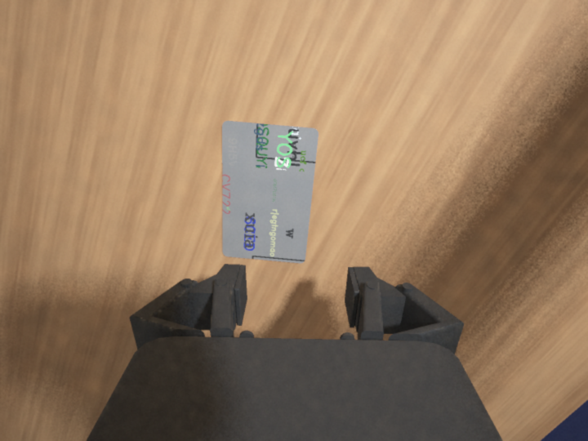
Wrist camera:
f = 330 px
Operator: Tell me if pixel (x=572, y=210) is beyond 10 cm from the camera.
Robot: Yes
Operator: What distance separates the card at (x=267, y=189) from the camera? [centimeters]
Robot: About 20 cm
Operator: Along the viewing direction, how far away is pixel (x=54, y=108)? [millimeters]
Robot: About 188 mm
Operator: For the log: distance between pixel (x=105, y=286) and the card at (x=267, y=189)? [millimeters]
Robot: About 136 mm
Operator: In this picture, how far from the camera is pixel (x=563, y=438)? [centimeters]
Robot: About 149 cm
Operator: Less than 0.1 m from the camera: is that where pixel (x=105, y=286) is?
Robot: No
